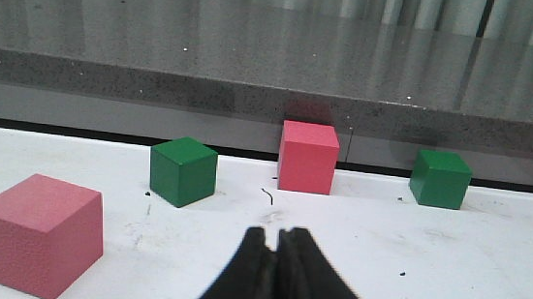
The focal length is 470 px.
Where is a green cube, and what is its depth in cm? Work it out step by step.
Location: (183, 165)
Edge pixels: (184, 137), (184, 205)
Size in the image = 205 − 137 = 68 px
Real size ≈ 7.0 cm
Depth = focal length × real size ÷ size in the image = 470 × 7.0 ÷ 68 = 48.4 cm
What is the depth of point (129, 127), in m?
0.574
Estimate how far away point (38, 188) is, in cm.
35.2
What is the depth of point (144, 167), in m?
0.524
